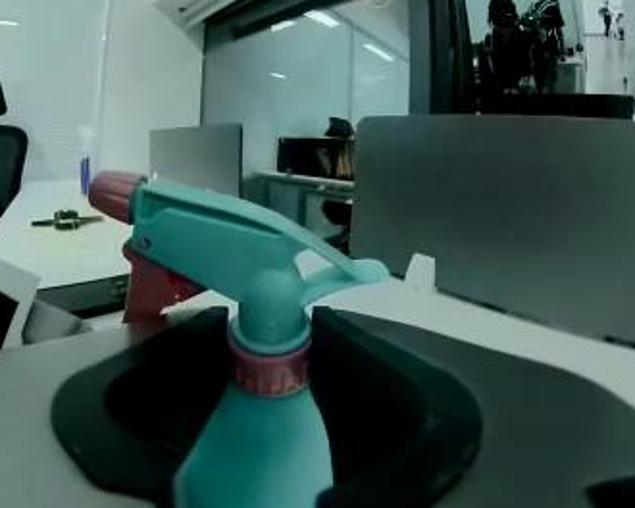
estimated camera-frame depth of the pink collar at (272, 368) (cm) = 10.0
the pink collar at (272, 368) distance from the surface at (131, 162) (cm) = 167.6
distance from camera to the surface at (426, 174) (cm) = 38.9
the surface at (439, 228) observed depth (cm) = 39.9
